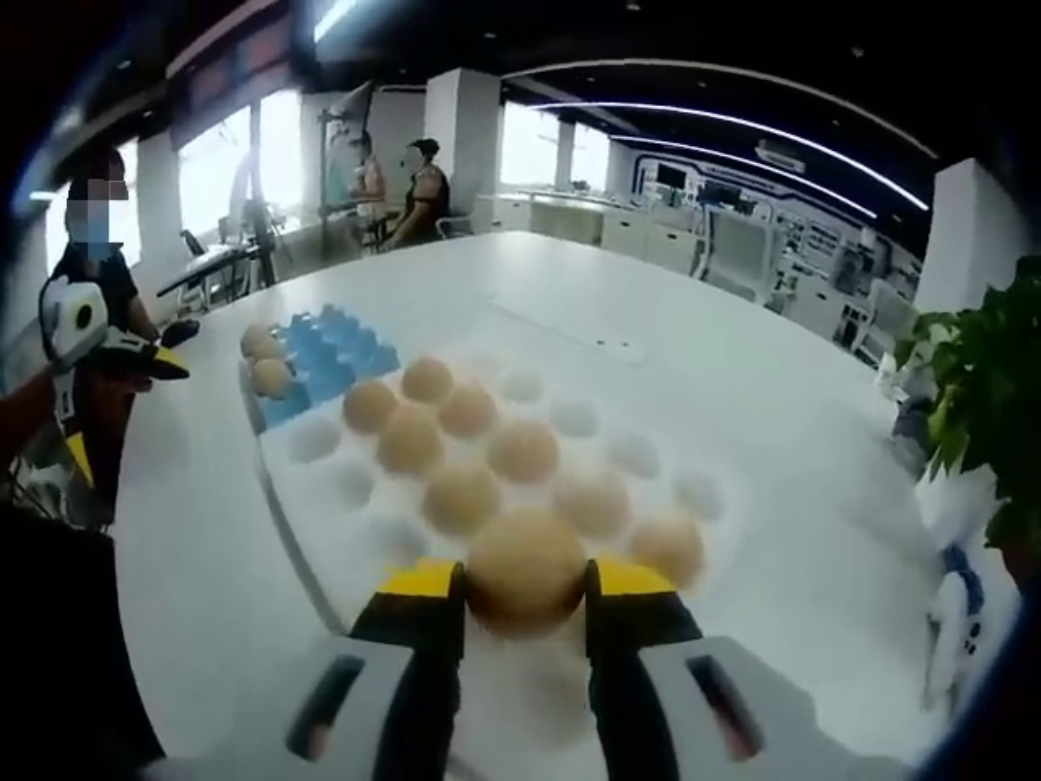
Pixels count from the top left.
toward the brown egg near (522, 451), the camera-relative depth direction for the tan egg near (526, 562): farther
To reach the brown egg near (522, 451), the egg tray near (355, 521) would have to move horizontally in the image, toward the right.
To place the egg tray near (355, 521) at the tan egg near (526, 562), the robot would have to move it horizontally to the right in the image.
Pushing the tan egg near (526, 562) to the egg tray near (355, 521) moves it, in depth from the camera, farther
